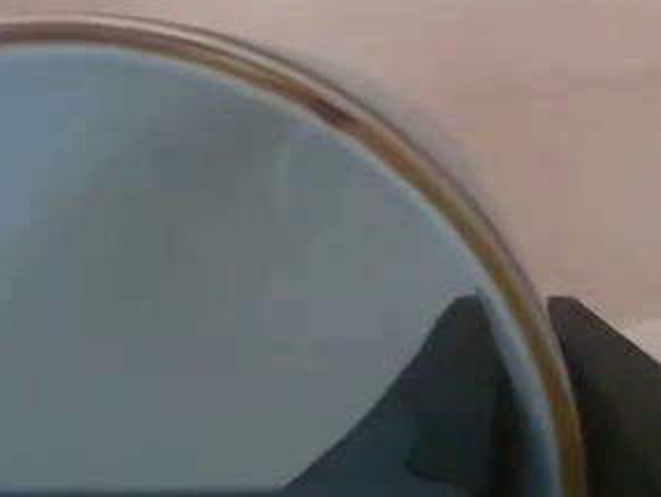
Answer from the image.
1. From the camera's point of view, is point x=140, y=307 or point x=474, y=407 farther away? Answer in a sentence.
That's point x=140, y=307.
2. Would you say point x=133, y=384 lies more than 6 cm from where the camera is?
Yep.
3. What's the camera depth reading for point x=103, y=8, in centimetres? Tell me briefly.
Around 29.3 cm.
